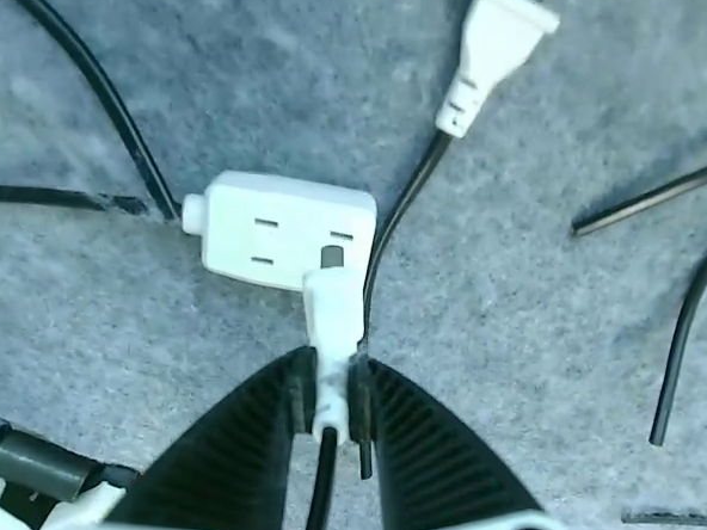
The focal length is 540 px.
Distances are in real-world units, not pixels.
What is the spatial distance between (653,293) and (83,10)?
0.629 feet

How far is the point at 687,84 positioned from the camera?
0.483ft

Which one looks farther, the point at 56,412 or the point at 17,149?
the point at 56,412

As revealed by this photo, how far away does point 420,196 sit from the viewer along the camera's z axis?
0.166 m

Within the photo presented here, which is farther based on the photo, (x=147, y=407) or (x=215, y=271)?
(x=147, y=407)

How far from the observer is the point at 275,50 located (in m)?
0.150

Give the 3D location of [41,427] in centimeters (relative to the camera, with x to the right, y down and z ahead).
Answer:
(-12.2, 6.4, 21.6)

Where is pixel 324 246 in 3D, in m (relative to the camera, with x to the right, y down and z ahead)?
(-0.009, -0.005, 0.158)

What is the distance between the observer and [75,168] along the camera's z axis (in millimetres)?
170

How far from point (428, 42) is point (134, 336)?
0.139m

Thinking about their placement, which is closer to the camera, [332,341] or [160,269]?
[332,341]

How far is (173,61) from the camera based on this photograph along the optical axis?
0.505 feet

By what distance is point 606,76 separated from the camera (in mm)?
147

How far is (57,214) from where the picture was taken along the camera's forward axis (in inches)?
7.00

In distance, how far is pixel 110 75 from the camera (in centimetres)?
15.7

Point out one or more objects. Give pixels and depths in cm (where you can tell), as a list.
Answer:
- white plastic outlet block (286, 228): 15.7 cm
- thin black cords (94, 80)

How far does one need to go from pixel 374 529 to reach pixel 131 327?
0.130 meters

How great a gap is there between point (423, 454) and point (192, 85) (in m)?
0.119
